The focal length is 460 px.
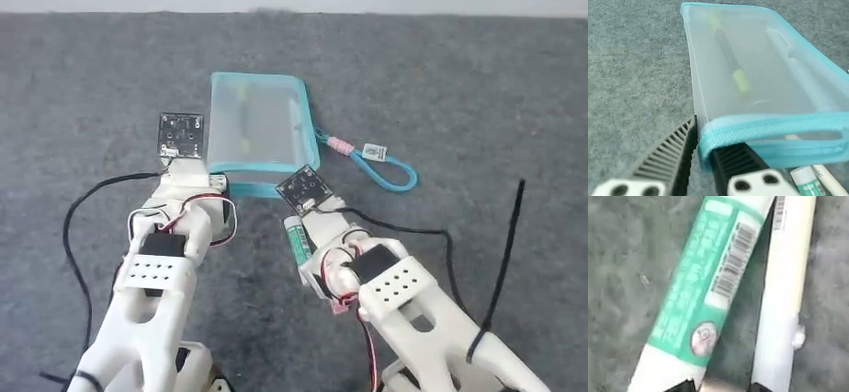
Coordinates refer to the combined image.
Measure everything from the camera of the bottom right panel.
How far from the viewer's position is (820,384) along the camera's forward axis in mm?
150

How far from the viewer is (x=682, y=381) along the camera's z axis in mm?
134

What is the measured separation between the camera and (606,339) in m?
0.15

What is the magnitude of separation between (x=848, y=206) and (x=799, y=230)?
2.1cm

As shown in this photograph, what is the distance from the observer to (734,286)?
139 millimetres

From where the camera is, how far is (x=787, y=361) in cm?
14.1

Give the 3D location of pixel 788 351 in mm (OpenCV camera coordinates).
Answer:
(22, 18, 141)

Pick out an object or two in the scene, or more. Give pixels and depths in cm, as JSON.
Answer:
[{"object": "white pen", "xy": [793, 243], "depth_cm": 14.1}, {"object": "green glue stick", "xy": [706, 279], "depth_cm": 13.5}]

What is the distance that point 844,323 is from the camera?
15.0 centimetres

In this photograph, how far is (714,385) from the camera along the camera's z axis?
0.458 feet

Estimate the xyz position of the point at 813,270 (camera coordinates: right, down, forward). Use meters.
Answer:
(0.031, -0.008, 0.150)

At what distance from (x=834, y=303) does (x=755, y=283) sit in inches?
1.05

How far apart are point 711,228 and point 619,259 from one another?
34 mm

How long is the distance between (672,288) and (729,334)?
0.03 meters

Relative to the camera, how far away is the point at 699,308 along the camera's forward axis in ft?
0.44
